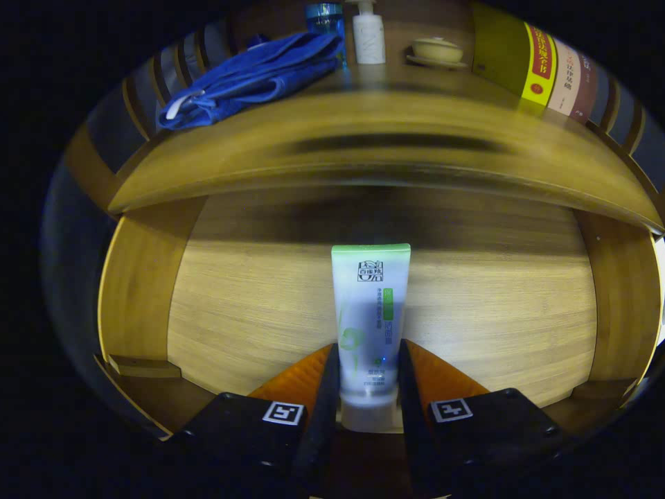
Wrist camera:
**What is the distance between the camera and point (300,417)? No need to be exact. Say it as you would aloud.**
Six centimetres.

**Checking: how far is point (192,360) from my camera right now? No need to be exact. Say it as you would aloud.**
Nineteen centimetres.

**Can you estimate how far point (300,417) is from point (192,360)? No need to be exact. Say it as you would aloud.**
Twenty-two centimetres.

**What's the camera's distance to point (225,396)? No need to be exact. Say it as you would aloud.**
Six centimetres.

